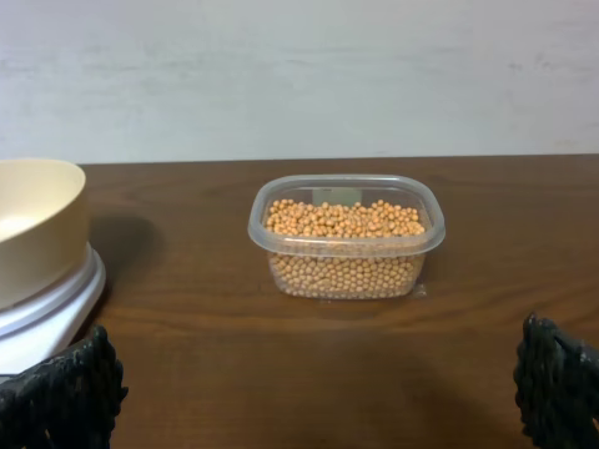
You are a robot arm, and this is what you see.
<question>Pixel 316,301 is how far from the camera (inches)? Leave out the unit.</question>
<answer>13.9</answer>
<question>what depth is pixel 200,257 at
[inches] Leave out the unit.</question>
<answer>16.3</answer>
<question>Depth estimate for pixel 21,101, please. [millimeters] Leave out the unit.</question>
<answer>575</answer>
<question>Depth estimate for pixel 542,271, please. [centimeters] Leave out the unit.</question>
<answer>37.4</answer>
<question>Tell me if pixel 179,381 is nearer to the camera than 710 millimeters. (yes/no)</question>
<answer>Yes.</answer>
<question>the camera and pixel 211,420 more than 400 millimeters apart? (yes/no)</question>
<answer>No.</answer>
